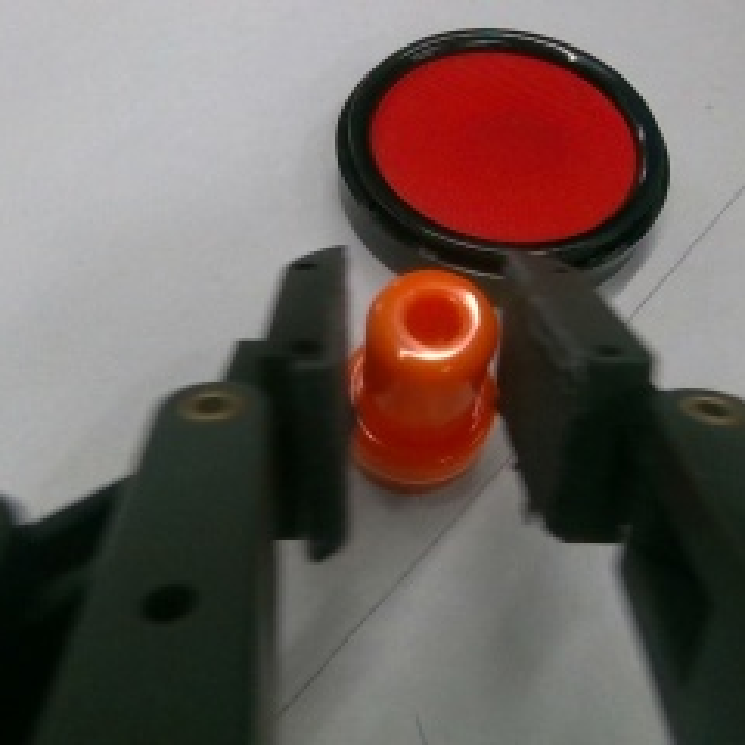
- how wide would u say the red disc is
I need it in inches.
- 2.1 inches
